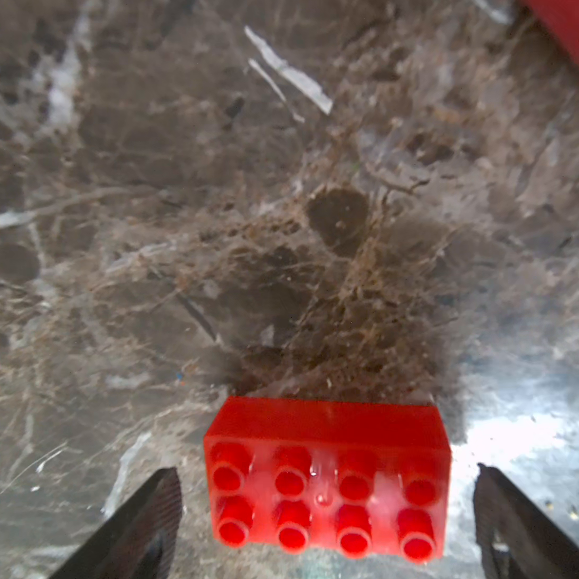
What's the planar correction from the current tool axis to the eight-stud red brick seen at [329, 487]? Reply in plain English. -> Lining the jaws up with the eight-stud red brick seen at [329, 487] requires a translation of 0.1 centimeters to the right and 0.5 centimeters up.
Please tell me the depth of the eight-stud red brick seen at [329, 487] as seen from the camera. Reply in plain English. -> The eight-stud red brick seen at [329, 487] appears at a camera distance of 9.1 centimeters.
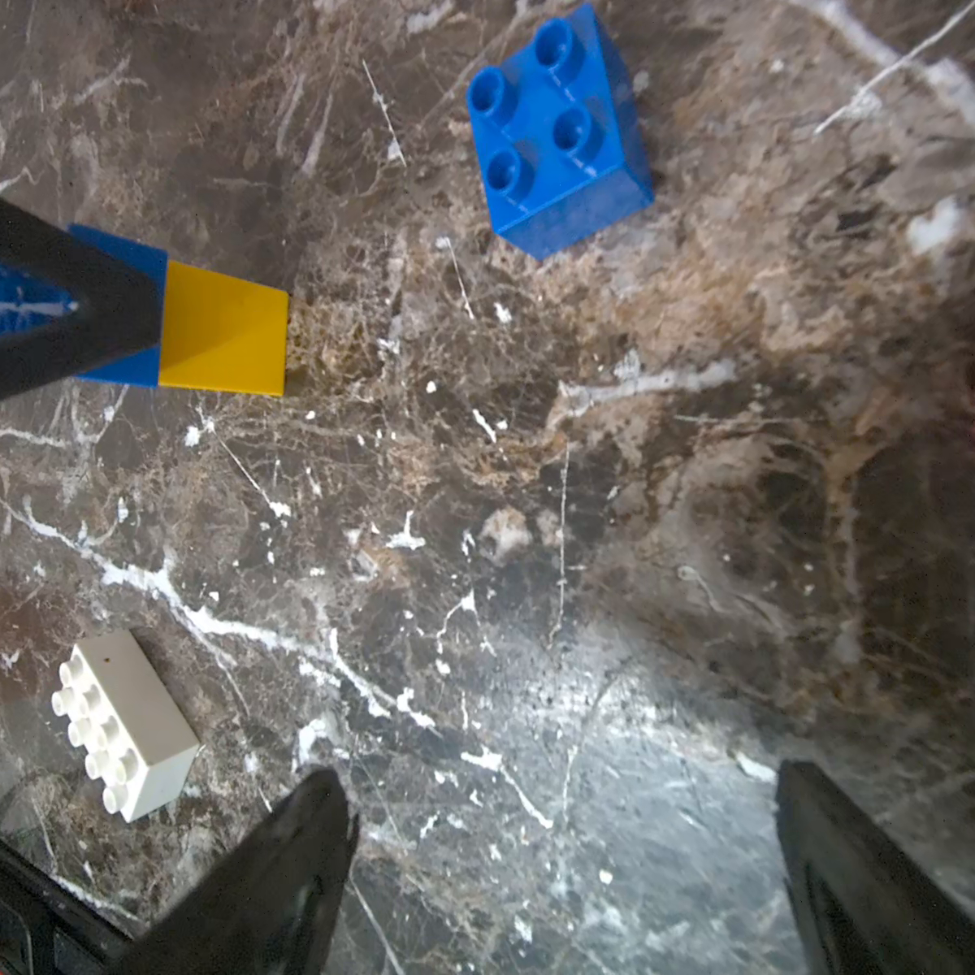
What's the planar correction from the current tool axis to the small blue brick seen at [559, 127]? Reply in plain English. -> Lining the jaws up with the small blue brick seen at [559, 127] requires a translation of 0.2 centimeters to the left and 9.8 centimeters up.
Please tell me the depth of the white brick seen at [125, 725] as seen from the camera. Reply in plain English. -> The white brick seen at [125, 725] appears at a camera distance of 21.1 centimeters.
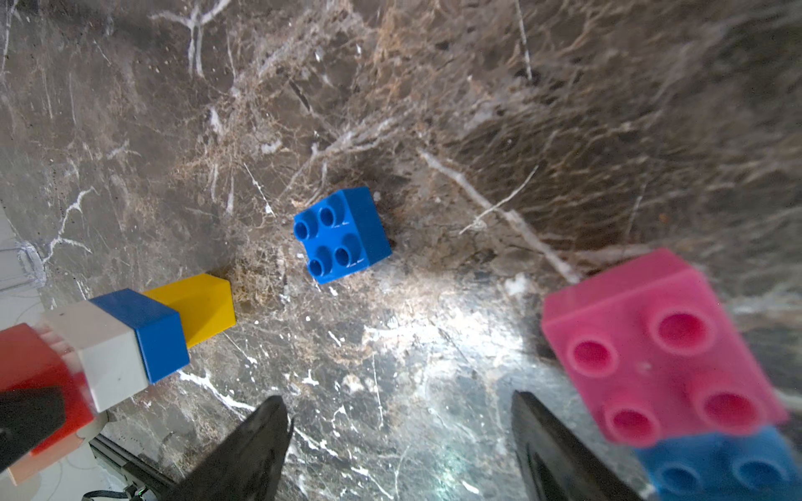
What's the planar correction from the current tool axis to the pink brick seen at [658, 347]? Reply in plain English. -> Lining the jaws up with the pink brick seen at [658, 347] requires a translation of 5.4 centimeters to the right and 4.4 centimeters up.
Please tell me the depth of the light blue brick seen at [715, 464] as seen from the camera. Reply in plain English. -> The light blue brick seen at [715, 464] appears at a camera distance of 7.4 centimeters.
